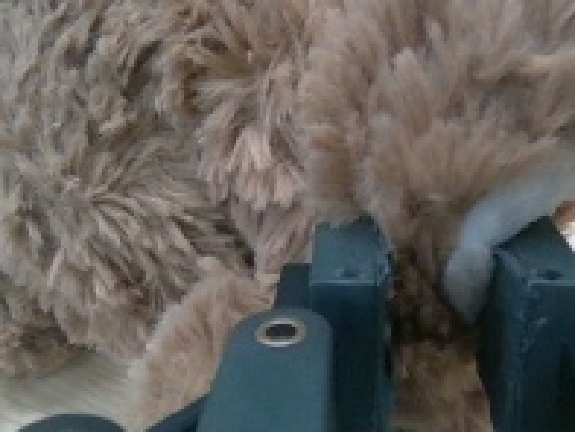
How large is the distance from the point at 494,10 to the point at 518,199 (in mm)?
24

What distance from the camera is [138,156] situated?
0.379ft

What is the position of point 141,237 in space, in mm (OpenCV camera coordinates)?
(-25, 4, 114)

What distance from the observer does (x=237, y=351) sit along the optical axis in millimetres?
69

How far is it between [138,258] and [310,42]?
4.9 centimetres

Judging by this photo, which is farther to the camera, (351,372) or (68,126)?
(68,126)

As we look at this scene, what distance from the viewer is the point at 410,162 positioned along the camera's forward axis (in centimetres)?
8.1

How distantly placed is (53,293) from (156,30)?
56 millimetres

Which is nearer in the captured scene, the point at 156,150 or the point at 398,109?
the point at 398,109

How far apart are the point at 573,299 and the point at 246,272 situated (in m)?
0.055

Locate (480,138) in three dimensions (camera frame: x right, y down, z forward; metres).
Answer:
(0.025, -0.010, 0.078)

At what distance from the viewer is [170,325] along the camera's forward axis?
0.106m

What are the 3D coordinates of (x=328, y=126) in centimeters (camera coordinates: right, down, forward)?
(0.6, -1.2, 8.6)

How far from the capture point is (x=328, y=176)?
88 mm

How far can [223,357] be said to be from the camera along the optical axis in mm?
68

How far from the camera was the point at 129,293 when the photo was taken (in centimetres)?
12.0

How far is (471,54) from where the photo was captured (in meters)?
0.077

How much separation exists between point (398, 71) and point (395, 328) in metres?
0.036

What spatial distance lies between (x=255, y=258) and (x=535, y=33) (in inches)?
2.21

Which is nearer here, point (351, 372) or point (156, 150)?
point (351, 372)

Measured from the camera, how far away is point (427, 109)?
0.080 m
